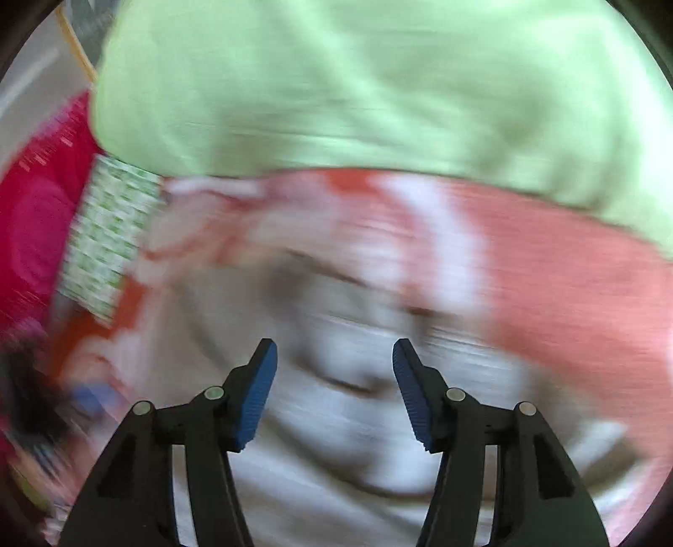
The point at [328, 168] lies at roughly 0.23 meters from the camera.
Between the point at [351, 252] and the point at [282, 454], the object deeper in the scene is the point at [351, 252].
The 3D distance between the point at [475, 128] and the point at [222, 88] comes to 0.22 meters.
